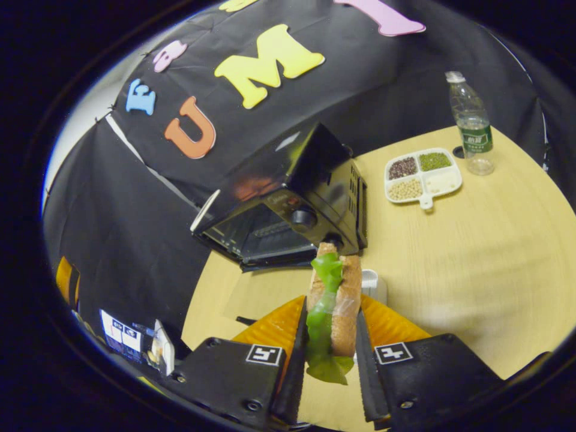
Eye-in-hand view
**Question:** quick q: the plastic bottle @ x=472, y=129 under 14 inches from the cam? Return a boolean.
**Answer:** true

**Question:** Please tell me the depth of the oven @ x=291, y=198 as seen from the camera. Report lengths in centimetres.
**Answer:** ~24.0 centimetres

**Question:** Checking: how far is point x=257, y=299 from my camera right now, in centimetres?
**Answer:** ~42.9 centimetres

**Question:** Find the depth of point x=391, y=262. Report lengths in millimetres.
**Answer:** ~267 millimetres

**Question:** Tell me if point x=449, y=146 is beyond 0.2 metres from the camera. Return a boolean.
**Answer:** true

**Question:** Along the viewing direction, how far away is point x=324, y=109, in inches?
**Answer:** ~20.5 inches

